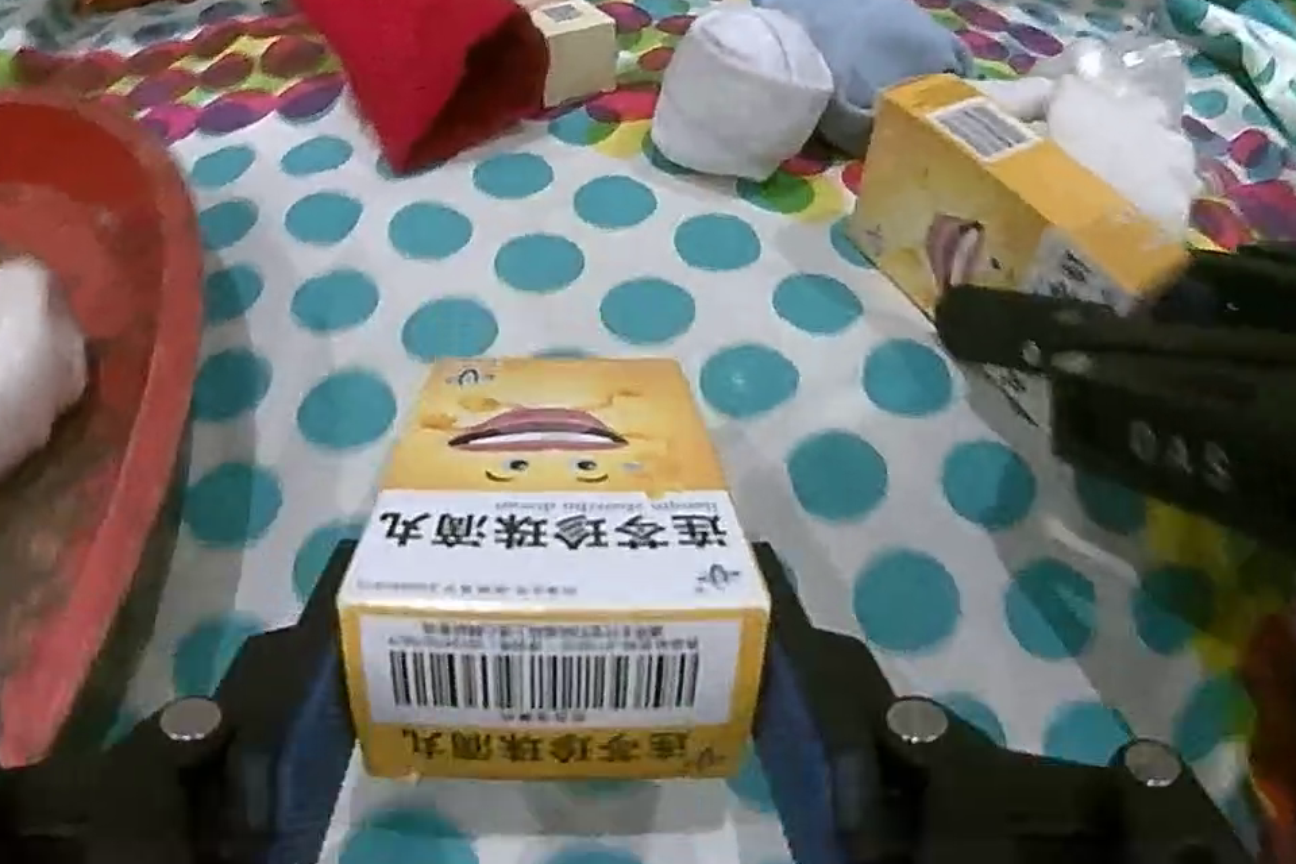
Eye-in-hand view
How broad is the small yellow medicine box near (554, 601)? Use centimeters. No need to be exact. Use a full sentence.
To grasp the small yellow medicine box near (554, 601), the gripper must open about 5 centimetres.
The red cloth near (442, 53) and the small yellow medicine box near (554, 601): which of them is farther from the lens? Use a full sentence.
Comparing the small yellow medicine box near (554, 601) and the red cloth near (442, 53), the more distant object is the red cloth.
